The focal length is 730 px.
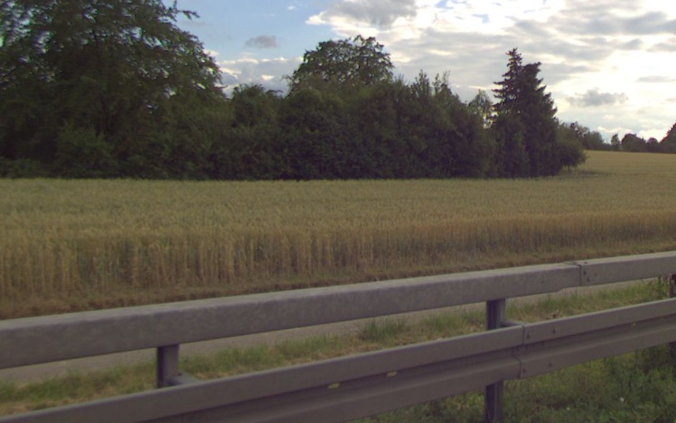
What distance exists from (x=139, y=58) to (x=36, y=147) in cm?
640

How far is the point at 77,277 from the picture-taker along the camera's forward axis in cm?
1265

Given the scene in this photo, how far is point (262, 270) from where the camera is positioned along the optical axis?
1417 centimetres

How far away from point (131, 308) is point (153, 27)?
2750 cm

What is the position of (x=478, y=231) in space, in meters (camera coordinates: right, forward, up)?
(3.46, 17.59, -0.49)

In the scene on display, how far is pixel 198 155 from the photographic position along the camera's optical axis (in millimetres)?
37160

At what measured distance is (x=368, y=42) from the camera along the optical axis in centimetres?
6365

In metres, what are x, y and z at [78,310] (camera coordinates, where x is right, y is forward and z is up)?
(-3.82, 11.79, -1.41)

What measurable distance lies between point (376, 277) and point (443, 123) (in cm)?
3063

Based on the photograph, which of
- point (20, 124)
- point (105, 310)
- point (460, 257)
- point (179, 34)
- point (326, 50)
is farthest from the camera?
point (326, 50)

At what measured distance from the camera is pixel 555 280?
49.6ft

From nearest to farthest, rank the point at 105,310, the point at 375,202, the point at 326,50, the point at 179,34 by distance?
the point at 105,310, the point at 375,202, the point at 179,34, the point at 326,50

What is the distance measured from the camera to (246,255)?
14500 millimetres

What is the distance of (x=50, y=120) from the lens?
35563 mm

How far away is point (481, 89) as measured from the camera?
1916 inches

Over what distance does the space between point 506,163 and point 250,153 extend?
1889 cm

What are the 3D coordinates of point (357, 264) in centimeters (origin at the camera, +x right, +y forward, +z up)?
(44, 1506, -105)

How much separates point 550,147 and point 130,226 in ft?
137

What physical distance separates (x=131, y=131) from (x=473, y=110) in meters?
20.5

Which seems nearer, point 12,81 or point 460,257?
point 460,257

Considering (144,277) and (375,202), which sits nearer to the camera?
(144,277)

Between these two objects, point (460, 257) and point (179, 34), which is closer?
point (460, 257)

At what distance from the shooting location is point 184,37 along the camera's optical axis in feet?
124
